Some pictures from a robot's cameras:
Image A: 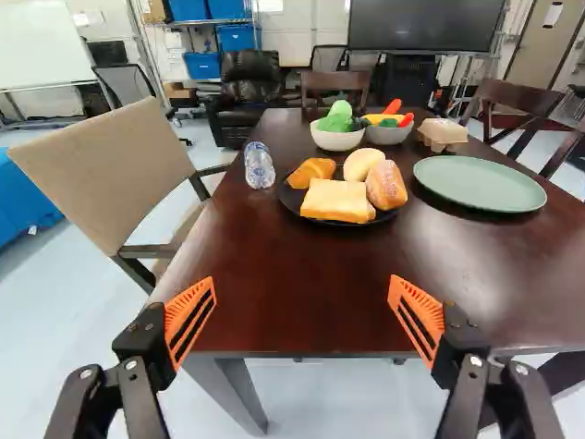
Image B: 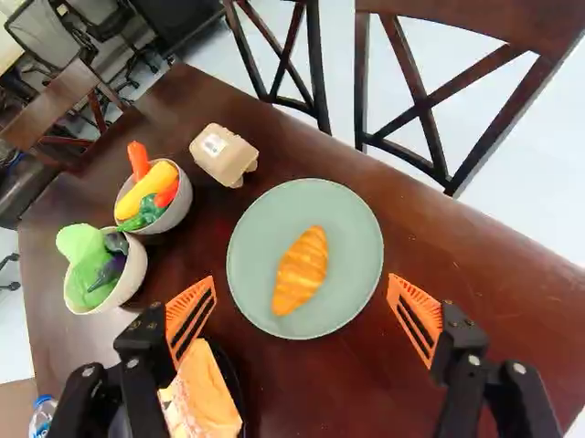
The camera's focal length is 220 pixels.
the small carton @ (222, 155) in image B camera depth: 0.406 m
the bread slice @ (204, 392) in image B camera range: 0.267 m
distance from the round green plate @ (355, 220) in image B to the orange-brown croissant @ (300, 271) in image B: 0.120 m
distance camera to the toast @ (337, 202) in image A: 0.376 m
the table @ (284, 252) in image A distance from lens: 0.335 m
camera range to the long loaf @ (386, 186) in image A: 0.381 m
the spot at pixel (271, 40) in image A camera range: 3.401 m
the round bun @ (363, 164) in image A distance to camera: 0.470 m
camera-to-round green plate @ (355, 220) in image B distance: 0.342 m
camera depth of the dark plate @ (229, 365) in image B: 0.313 m
